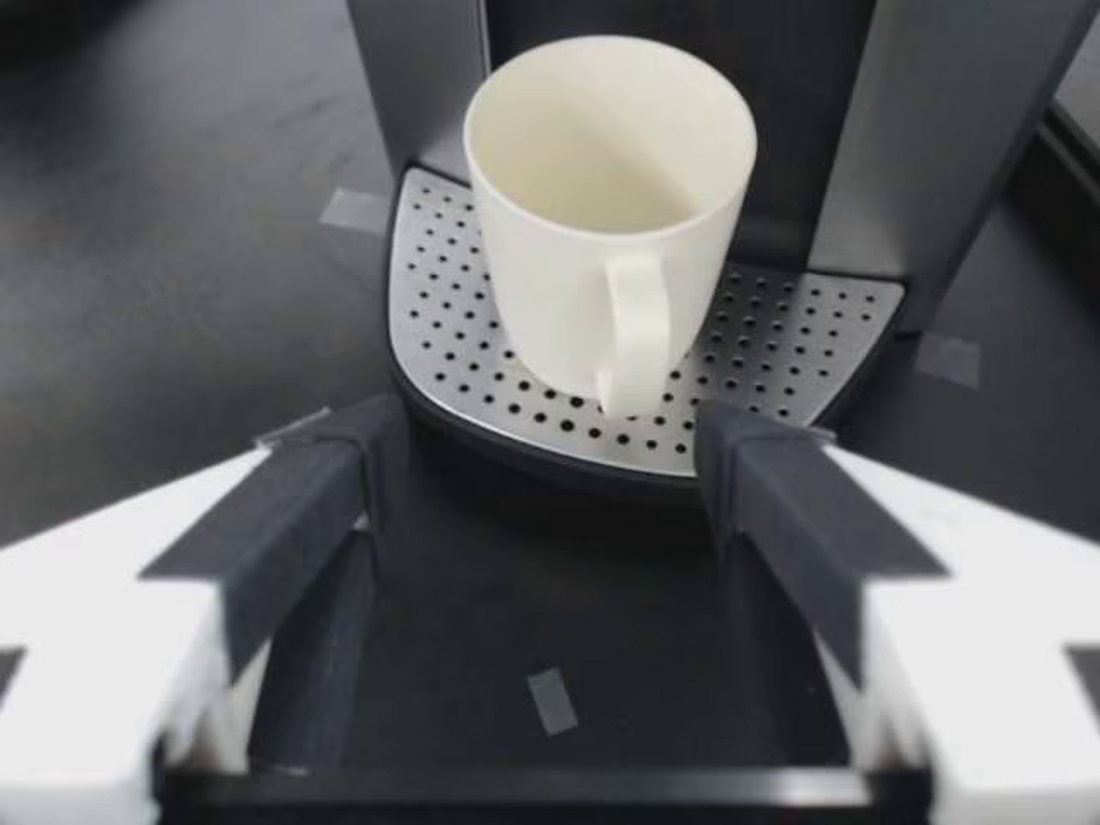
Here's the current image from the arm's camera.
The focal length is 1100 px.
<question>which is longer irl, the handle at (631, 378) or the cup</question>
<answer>the cup</answer>
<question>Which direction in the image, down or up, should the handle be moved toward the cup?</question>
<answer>up</answer>
